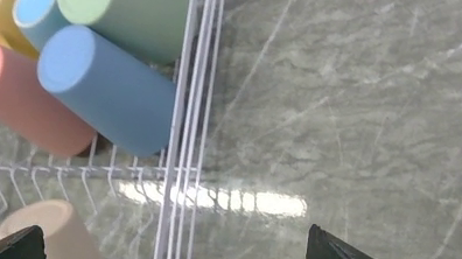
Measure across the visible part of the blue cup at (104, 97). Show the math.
Real size ≈ 6.8 cm
Edge pixels: (88, 122), (131, 56)
Size in the image = √((131 − 88)² + (122 − 56)²) = 79 px
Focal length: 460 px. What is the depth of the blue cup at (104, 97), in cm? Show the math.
Depth = focal length × real size ÷ size in the image = 460 × 6.8 ÷ 79 = 39.6 cm
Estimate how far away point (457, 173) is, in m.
0.37
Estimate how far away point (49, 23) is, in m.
0.44
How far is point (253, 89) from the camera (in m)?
0.46
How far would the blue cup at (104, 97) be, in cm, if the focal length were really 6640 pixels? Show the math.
Depth = focal length × real size ÷ size in the image = 6640 × 6.8 ÷ 79 = 571.5 cm
